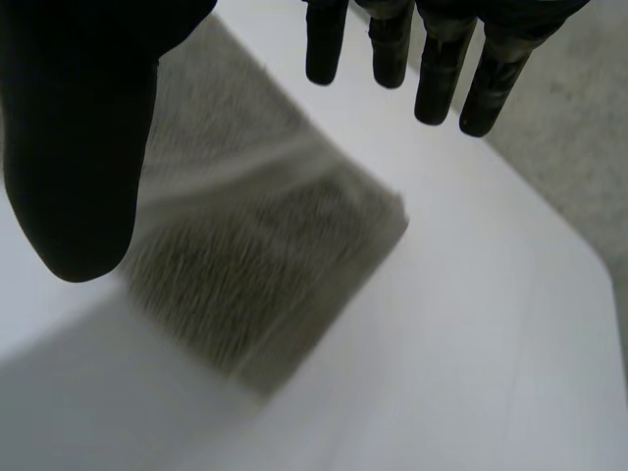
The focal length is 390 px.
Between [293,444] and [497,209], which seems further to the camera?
[497,209]

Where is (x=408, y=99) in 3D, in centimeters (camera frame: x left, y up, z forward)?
(-12.9, 17.5, 50.8)

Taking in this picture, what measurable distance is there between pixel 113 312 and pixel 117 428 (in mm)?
42

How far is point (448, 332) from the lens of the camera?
25.4 cm

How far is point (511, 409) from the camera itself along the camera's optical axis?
0.817ft

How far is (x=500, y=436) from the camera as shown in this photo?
9.09 inches

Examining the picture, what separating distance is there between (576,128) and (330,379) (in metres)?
0.514

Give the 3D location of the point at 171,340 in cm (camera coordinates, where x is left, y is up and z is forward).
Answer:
(5.7, -4.4, 15.7)

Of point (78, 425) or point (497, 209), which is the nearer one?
point (78, 425)

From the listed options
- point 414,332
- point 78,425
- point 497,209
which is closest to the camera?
point 78,425

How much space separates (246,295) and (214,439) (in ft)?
0.210

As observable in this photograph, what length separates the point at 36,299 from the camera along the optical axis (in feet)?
0.459

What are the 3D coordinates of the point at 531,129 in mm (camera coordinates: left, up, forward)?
(-308, 144, 534)

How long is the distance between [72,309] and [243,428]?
0.264 ft

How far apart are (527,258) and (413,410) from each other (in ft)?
0.846

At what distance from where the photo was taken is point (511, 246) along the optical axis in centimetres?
38.5

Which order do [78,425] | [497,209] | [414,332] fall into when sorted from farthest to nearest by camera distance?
[497,209]
[414,332]
[78,425]

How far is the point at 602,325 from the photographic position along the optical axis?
1.376ft

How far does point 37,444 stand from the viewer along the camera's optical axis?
4.72 inches

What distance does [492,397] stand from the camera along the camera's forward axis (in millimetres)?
244

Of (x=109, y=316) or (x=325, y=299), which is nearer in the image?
(x=109, y=316)

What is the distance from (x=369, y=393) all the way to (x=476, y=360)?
10.0cm

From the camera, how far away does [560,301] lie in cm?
38.1
